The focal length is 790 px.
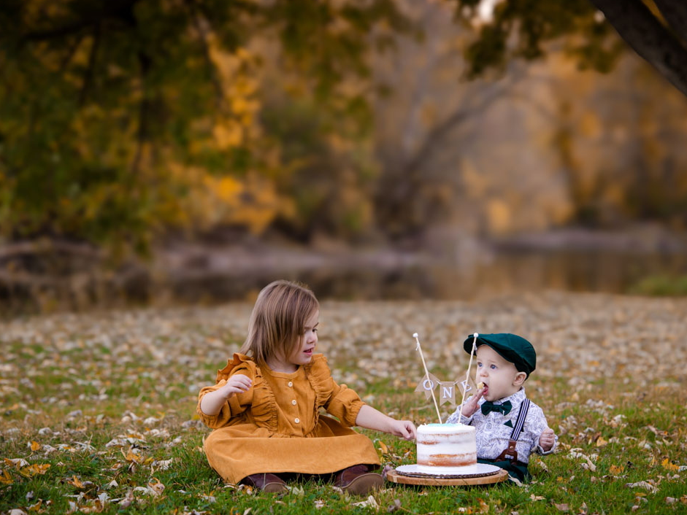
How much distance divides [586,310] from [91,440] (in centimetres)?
1603

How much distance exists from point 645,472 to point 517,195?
203ft

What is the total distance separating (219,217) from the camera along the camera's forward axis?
138 feet

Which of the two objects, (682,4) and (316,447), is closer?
(316,447)

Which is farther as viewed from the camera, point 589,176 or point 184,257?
point 589,176

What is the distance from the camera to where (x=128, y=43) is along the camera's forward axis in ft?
65.0

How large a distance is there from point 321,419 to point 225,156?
56.2 ft

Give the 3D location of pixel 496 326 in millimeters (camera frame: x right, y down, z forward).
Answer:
(3439, 1548, 17693)

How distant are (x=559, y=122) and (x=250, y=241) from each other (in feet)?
74.4

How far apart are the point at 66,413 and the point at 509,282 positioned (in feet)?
91.8

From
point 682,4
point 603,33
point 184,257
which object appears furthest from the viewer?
point 184,257

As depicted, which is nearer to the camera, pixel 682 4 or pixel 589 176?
pixel 682 4

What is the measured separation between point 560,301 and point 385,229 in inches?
1287

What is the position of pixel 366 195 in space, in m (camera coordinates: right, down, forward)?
(1.59, -4.19, 53.94)

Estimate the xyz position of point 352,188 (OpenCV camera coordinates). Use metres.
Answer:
(0.64, -4.58, 52.82)

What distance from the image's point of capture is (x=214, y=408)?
5911 millimetres

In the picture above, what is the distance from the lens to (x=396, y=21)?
2516cm

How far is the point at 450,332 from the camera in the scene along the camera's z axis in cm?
1680

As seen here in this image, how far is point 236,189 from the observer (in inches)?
1321

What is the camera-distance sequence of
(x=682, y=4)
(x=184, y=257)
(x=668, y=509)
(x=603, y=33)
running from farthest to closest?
(x=184, y=257) > (x=603, y=33) > (x=682, y=4) > (x=668, y=509)

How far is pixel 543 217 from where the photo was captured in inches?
2769

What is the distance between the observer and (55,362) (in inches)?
536

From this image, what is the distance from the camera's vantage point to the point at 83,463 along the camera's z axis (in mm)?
6904
